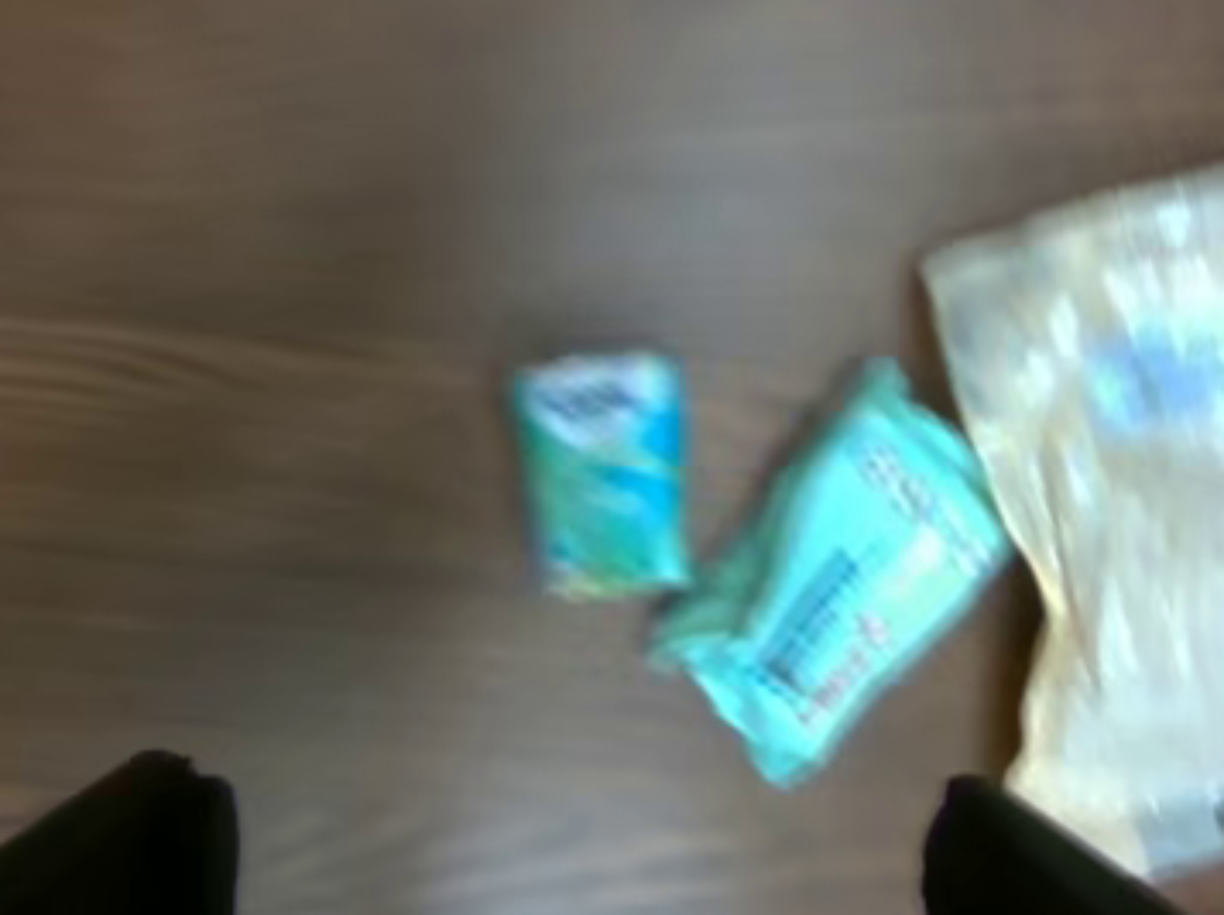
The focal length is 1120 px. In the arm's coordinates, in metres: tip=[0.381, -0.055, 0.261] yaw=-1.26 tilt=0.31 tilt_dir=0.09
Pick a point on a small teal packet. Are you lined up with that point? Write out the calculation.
Small teal packet: pixel (831, 594)
Going straight down, the gripper lands at: (516, 411)
Gap right in the picture: about 0.101 m
Gap up in the picture: about -0.059 m
Picture right, in the arm's axes = (cos(yaw), sin(yaw)) = (cos(-1.26), sin(-1.26)) = (0.306, -0.952)
Picture up, in the arm's axes = (-sin(yaw), cos(yaw)) = (0.952, 0.306)
Move = gap right * picture right + gap up * picture up = 0.101 * (0.306, -0.952) + (-0.059) * (0.952, 0.306) = (-0.025, -0.114) m
Target = tip + move = (0.381, -0.055) + (-0.025, -0.114) = (0.356, -0.169) m
Distance to move = sqrt((-0.025)^2 + (-0.114)^2) = 0.117 m
Lined up (within 0.02 m)? 0.117 >= 0.02, so no
